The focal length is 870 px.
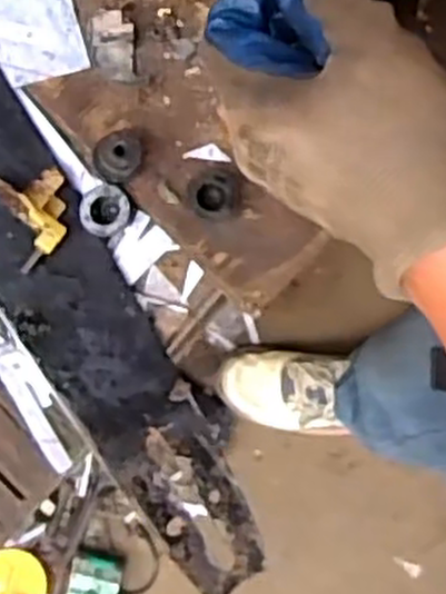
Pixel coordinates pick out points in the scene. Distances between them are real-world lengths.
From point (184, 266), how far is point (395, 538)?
36.57 inches

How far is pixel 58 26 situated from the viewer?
1.475 ft

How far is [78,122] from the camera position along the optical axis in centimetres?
45.1

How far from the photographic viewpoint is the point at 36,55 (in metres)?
0.45

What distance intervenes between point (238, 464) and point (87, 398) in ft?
2.76

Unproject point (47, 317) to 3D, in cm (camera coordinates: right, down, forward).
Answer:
(-8.8, 1.0, 43.6)

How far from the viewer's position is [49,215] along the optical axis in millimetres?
427

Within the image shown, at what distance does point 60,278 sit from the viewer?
17.29 inches

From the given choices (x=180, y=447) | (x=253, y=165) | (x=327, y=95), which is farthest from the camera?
(x=180, y=447)

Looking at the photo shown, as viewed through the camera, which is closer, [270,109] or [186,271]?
[270,109]

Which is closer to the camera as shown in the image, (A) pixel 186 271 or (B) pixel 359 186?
(B) pixel 359 186

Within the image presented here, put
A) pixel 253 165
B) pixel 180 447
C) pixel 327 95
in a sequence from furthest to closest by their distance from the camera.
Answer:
pixel 180 447 → pixel 253 165 → pixel 327 95

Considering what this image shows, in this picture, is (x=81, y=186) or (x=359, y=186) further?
(x=81, y=186)

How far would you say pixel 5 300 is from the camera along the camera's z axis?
434 mm

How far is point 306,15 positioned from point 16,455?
25.5 centimetres

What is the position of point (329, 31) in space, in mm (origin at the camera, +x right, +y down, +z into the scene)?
(38, -93, 301)

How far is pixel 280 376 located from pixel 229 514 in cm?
77.6

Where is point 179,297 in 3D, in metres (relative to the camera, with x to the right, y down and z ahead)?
(-0.023, -0.001, 0.458)

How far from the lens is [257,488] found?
126.0 centimetres

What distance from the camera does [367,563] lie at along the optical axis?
4.199 feet

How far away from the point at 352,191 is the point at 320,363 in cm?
92.8

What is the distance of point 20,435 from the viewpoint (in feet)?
1.44

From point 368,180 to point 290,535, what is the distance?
102.4 centimetres
